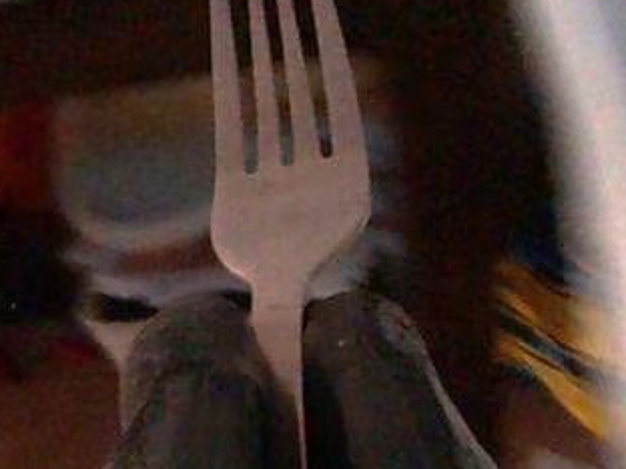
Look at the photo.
If I'm looking through this camera, how far away is the fork at (291, 207)?
(A) 0.187 m
(B) 0.115 m
(C) 0.071 m
B

Of the surface at (311, 251) and the surface at (213, 373), which one is farther from the camera?
(A) the surface at (213, 373)
(B) the surface at (311, 251)
B

hey which is further back, the surface at (229, 311) or the surface at (267, 205)
(A) the surface at (229, 311)
(B) the surface at (267, 205)
B

Measure how much further back the surface at (237, 117) is relative to the surface at (366, 447).
(A) 0.031 m
(B) 0.056 m
B

What's the depth of the surface at (309, 257) in this frame?
(A) 0.452 m
(B) 0.052 m
(C) 0.107 m
(D) 0.220 m
C

Now find how far the surface at (267, 205) is from the fork at (291, 207).
0.003 m

